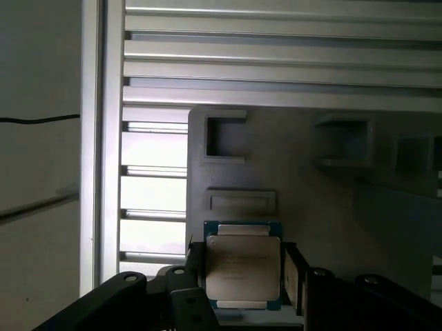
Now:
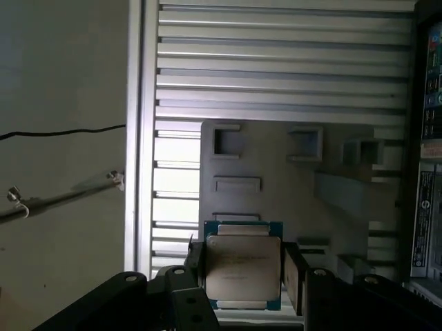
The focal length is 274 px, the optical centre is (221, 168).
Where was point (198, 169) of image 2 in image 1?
[185, 177]
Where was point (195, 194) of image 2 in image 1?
[180, 214]
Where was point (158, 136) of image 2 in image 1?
[127, 130]
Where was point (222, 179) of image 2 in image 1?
[219, 193]
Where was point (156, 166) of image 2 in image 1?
[125, 173]
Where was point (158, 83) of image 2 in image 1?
[127, 53]
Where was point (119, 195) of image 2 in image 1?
hidden
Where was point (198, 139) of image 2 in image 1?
[184, 135]
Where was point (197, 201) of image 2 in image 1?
[182, 223]
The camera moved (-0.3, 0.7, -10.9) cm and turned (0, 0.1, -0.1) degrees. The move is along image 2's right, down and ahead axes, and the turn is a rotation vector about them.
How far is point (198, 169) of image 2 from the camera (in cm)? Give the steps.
Match in image 1: (185, 177)
Lens distortion: small
Without the rotation = (185, 177) rotated by (0, -0.1, 0.1) degrees = (184, 177)
Parallax in x = 184 - 198 = -14 px
Pixels from centre = 184 - 221 = -37 px
Depth = (focal length * move right - pixels from centre * move ahead) / parallax = (274 * (-0.3) - (-37) * (-10.9)) / (-14) = (-82.2 - 403.3) / (-14) = -485.5 / (-14) = 34.7 cm
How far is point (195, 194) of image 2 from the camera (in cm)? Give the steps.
Match in image 1: (180, 214)
Lens distortion: small
Without the rotation = (180, 214) rotated by (0, -0.1, 0.1) degrees = (179, 214)
Parallax in y = 214 - 194 = 20 px
Pixels from centre = 214 - 168 = 46 px
Depth = (focal length * move down - pixels from centre * move ahead) / parallax = (274 * 0.7 - 46 * (-10.9)) / 20 = (191.8 - (-501.4)) / 20 = 693.2 / 20 = 34.7 cm
